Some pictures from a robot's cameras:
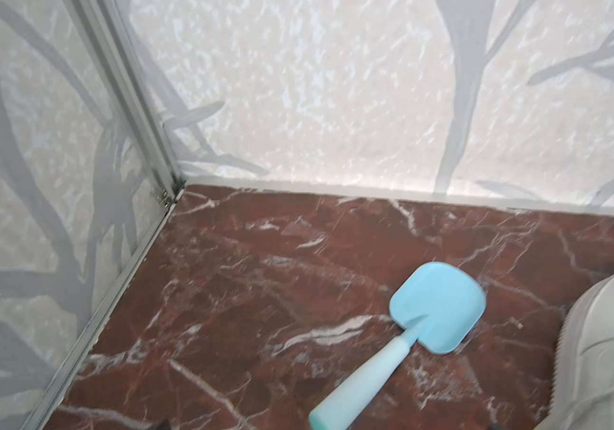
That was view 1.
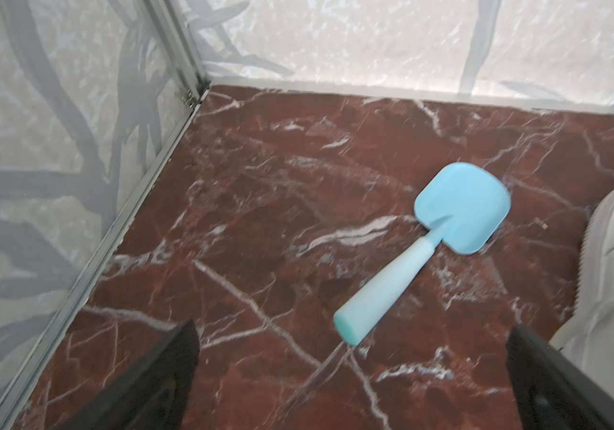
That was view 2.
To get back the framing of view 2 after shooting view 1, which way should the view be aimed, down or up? down
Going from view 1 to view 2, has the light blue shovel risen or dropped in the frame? risen
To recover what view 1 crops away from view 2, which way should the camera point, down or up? down
